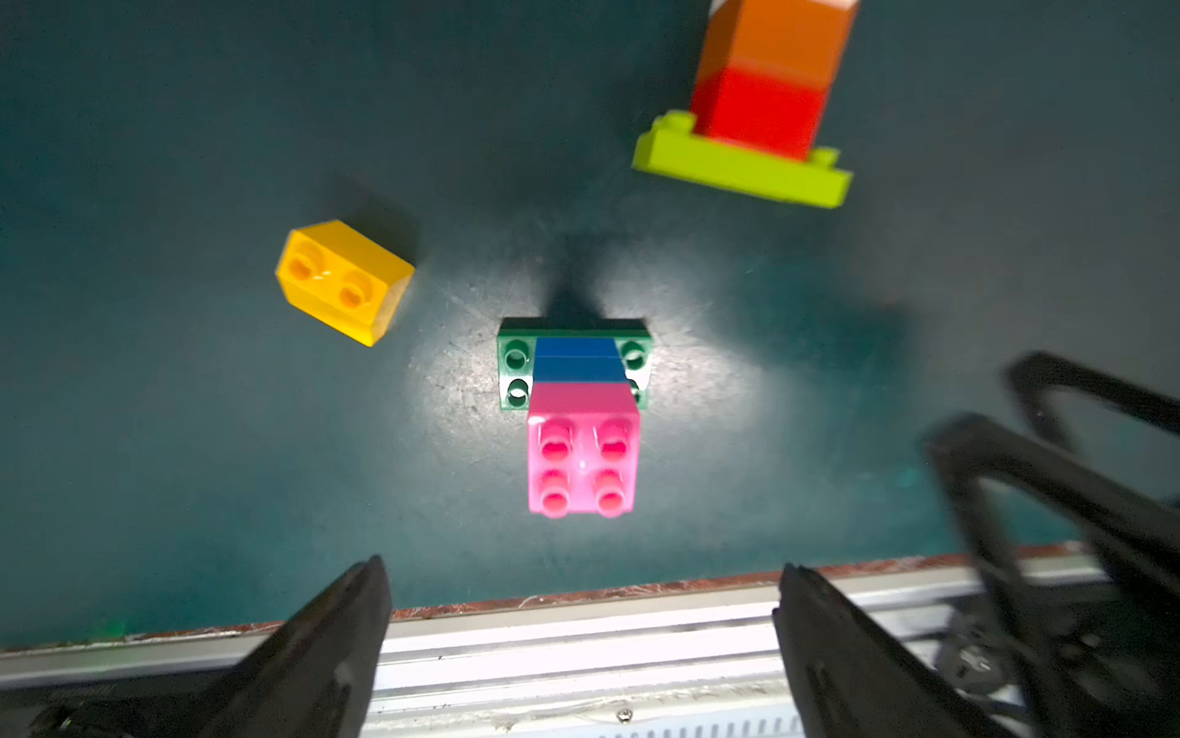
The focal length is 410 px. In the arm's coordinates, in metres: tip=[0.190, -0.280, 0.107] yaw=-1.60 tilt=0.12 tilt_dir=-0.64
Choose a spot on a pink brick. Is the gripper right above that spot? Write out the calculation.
Pink brick: at (584, 419)
Where the gripper would land: (577, 491)
Error right in the image ~ 0.002 m
Error up in the image ~ 0.023 m
Image right, in the arm's axes = (cos(yaw), sin(yaw)) = (cos(-1.60), sin(-1.60)) = (-0.029, -1.000)
Image up, in the arm's axes = (-sin(yaw), cos(yaw)) = (1.000, -0.029)
Move = error right * image right + error up * image up = 0.002 * (-0.029, -1.000) + 0.023 * (1.000, -0.029) = (0.023, -0.003) m
Target = tip + move = (0.190, -0.280) + (0.023, -0.003) = (0.213, -0.283) m
Distance to move = sqrt(0.023**2 + (-0.003)**2) = 0.023 m
Lined up (within 0.02 m)? 0.023 >= 0.02, so no
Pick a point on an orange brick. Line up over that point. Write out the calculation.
Orange brick: at (784, 39)
Where the gripper would land: (577, 491)
Error right in the image ~ 0.063 m
Error up in the image ~ 0.119 m
Image right, in the arm's axes = (cos(yaw), sin(yaw)) = (cos(-1.60), sin(-1.60)) = (-0.029, -1.000)
Image up, in the arm's axes = (-sin(yaw), cos(yaw)) = (1.000, -0.029)
Move = error right * image right + error up * image up = 0.063 * (-0.029, -1.000) + 0.119 * (1.000, -0.029) = (0.117, -0.066) m
Target = tip + move = (0.190, -0.280) + (0.117, -0.066) = (0.307, -0.346) m
Distance to move = sqrt(0.117**2 + (-0.066)**2) = 0.134 m
Lined up to begin with (within 0.02 m)? 0.134 >= 0.02, so no
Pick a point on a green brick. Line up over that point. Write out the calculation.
Green brick: at (514, 339)
Where the gripper would land: (577, 491)
Error right in the image ~ -0.022 m
Error up in the image ~ 0.029 m
Image right, in the arm's axes = (cos(yaw), sin(yaw)) = (cos(-1.60), sin(-1.60)) = (-0.029, -1.000)
Image up, in the arm's axes = (-sin(yaw), cos(yaw)) = (1.000, -0.029)
Move = error right * image right + error up * image up = -0.022 * (-0.029, -1.000) + 0.029 * (1.000, -0.029) = (0.030, 0.021) m
Target = tip + move = (0.190, -0.280) + (0.030, 0.021) = (0.220, -0.259) m
Distance to move = sqrt(0.030**2 + 0.021**2) = 0.037 m
Lined up to begin with (within 0.02 m)? 0.037 >= 0.02, so no
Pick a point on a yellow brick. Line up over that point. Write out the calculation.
Yellow brick: at (342, 278)
Where the gripper would land: (577, 491)
Error right in the image ~ -0.076 m
Error up in the image ~ 0.056 m
Image right, in the arm's axes = (cos(yaw), sin(yaw)) = (cos(-1.60), sin(-1.60)) = (-0.029, -1.000)
Image up, in the arm's axes = (-sin(yaw), cos(yaw)) = (1.000, -0.029)
Move = error right * image right + error up * image up = -0.076 * (-0.029, -1.000) + 0.056 * (1.000, -0.029) = (0.058, 0.074) m
Target = tip + move = (0.190, -0.280) + (0.058, 0.074) = (0.248, -0.206) m
Distance to move = sqrt(0.058**2 + 0.074**2) = 0.094 m
Lined up to begin with (within 0.02 m)? 0.094 >= 0.02, so no
